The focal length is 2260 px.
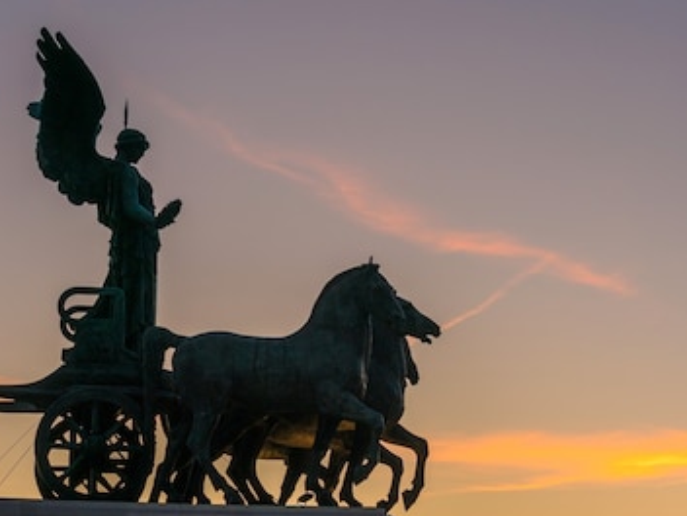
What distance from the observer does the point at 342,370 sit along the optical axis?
31110 millimetres

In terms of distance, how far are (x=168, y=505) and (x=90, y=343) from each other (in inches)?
125

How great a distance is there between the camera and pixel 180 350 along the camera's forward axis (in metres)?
31.1

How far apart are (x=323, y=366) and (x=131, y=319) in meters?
3.50

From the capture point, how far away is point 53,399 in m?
32.2

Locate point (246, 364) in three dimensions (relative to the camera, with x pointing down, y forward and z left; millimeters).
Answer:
(1461, 31035, 1327)

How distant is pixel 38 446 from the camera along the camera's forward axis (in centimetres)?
3175

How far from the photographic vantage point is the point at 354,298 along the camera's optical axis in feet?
103

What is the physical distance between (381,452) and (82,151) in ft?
21.2

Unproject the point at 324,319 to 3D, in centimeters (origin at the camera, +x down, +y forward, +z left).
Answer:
(85, 3143, 26)

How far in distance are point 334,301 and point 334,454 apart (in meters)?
2.36

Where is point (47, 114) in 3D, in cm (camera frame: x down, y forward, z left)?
(-216, 3400, 446)

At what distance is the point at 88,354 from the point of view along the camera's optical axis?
3232 centimetres

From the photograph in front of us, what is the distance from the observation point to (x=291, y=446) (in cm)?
3266

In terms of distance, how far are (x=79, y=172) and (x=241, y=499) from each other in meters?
5.92

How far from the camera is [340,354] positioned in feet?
102

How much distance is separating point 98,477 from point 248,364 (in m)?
2.89

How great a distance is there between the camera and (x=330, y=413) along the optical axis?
3106 cm
